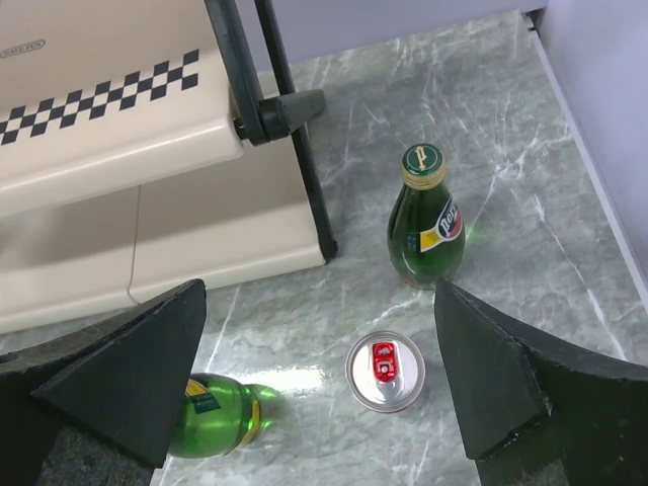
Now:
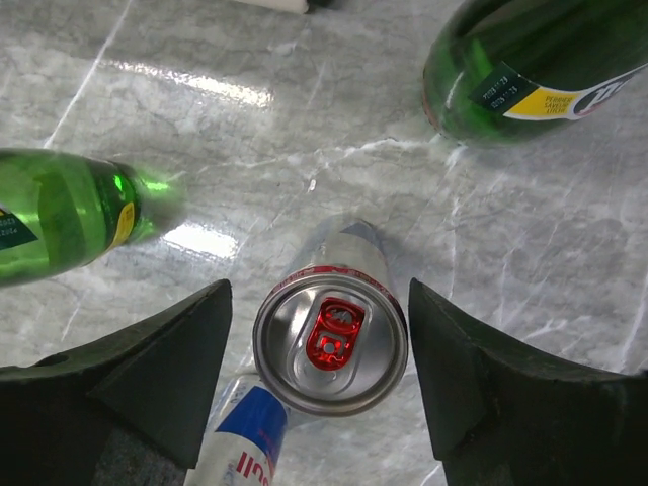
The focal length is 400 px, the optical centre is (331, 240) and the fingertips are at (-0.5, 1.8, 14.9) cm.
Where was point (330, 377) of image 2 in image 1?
[392, 385]
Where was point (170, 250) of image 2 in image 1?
[285, 431]
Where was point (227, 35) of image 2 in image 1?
[289, 290]
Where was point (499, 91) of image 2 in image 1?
[412, 243]
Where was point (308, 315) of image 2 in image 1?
[369, 361]
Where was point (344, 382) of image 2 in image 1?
[400, 386]
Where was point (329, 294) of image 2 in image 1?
[375, 342]
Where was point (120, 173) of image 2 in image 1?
[246, 387]
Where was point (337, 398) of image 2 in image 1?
[400, 399]
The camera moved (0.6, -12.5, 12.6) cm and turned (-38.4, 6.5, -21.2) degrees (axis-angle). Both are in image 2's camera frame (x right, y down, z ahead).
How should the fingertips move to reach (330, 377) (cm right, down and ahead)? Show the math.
Match in image 1: (392, 385)
Lens distortion: small
Without the rotation = (392, 385) rotated by (38.4, -6.5, 21.2) degrees = (340, 116)
Parallax in y = 116 - 377 = -261 px
Pixels from centre = 116 - 240 = -124 px
Depth = (focal length × move down - pixels from centre × move ahead) / parallax = (400 × (-12.5) - (-124) × 12.6) / (-261) = (-5000 - (-1562.4)) / (-261) = -3437.6 / (-261) = 13.2 cm
Right of the camera = (x - centre x) × depth / focal length = (330 - 331) × 13.2 / 400 = 0.0 cm
Down from the camera = (y - centre y) × depth / focal length = (377 - 240) × 13.2 / 400 = 4.5 cm
From the fingertips = (right, down, depth) - fingertips = (0.0, 4.5, 13.2) - (-0.5, 1.8, 14.9) = (0.5, 2.7, -1.7) cm
Would closing now pinch that exact spot? maybe
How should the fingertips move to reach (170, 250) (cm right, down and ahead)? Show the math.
Match in image 1: (285, 431)
Lens distortion: small
Without the rotation = (285, 431) rotated by (38.4, -6.5, 21.2) degrees = (227, 118)
Parallax in y = 118 - 250 = -132 px
Pixels from centre = 118 - 240 = -122 px
Depth = (focal length × move down - pixels from centre × move ahead) / parallax = (400 × (-12.5) - (-122) × 12.6) / (-132) = (-5000 - (-1537.2)) / (-132) = -3462.8 / (-132) = 26.2 cm
Right of the camera = (x - centre x) × depth / focal length = (170 - 331) × 26.2 / 400 = -10.5 cm
Down from the camera = (y - centre y) × depth / focal length = (250 - 240) × 26.2 / 400 = 0.7 cm
From the fingertips = (right, down, depth) - fingertips = (-10.5, 0.7, 26.2) - (-0.5, 1.8, 14.9) = (-10.0, -1.1, 11.3) cm
Would closing now pinch that exact spot? no
